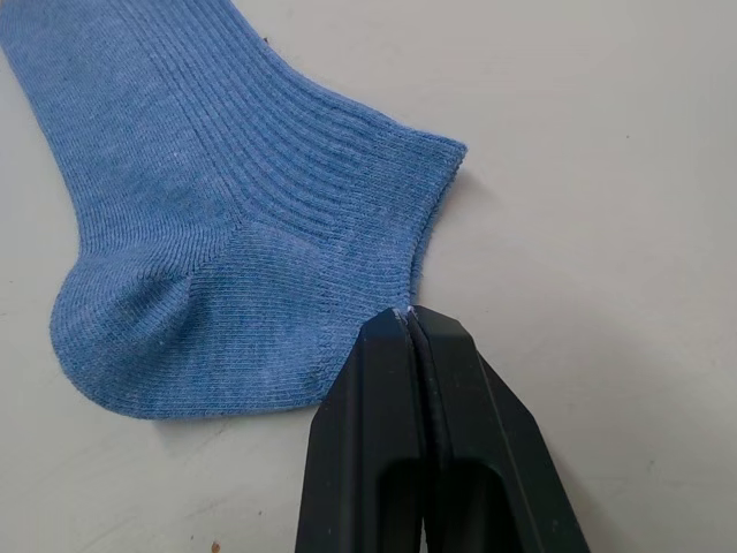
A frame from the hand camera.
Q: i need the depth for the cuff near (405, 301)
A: 10.2 cm.
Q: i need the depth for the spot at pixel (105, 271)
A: 10.8 cm.
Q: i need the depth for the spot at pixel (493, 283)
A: 10.3 cm.
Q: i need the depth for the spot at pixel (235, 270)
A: 10.7 cm.
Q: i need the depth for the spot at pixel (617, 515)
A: 8.6 cm.
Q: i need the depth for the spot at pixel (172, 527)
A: 10.2 cm.
